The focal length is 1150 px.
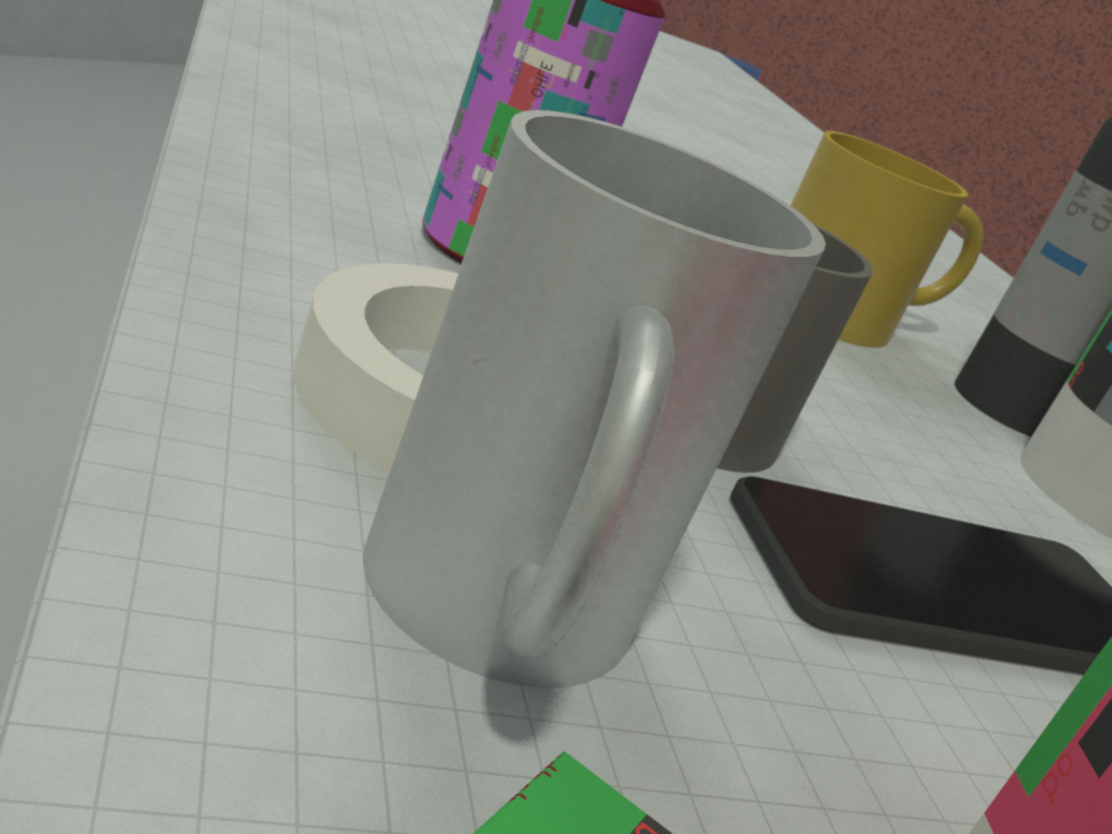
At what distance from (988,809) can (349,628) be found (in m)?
0.135

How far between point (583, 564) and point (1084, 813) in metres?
0.088

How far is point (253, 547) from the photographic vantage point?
10.60 inches

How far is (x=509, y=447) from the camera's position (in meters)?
0.236

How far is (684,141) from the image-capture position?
0.874 meters

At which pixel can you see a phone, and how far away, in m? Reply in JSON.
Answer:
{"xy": [927, 577], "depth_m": 0.361}

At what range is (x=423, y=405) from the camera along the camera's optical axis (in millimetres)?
255

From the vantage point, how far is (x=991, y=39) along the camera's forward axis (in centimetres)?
285.6

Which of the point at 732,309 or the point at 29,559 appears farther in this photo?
the point at 29,559

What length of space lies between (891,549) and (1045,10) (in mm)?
2831

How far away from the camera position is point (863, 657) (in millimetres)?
323

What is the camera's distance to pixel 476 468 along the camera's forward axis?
24.1 centimetres

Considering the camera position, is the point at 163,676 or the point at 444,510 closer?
the point at 163,676

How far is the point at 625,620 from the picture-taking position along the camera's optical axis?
0.264 m

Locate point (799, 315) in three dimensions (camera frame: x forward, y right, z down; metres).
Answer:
(0.370, 0.078, -0.033)

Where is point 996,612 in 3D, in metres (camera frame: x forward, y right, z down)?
(0.358, 0.137, 0.060)

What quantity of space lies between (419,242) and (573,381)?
272mm

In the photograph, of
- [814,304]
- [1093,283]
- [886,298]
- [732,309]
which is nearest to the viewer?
[732,309]
